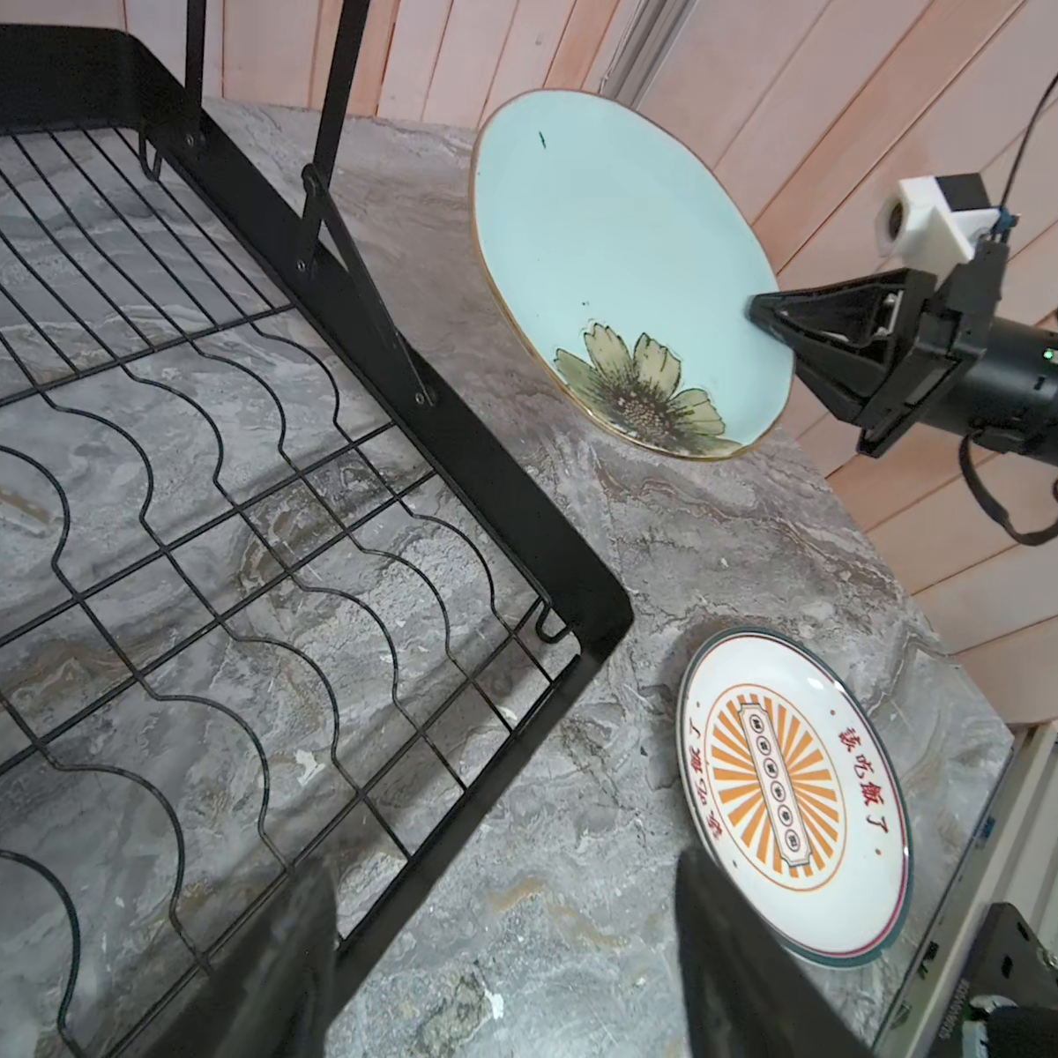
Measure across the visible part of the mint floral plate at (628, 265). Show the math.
Real size ≈ 19.6 cm
Opposite edges: (509, 101), (751, 447)
Size in the image = √((751 − 509)² + (447 − 101)²) = 422 px
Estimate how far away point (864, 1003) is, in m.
0.33
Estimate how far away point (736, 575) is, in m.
0.45
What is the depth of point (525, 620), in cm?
31.6
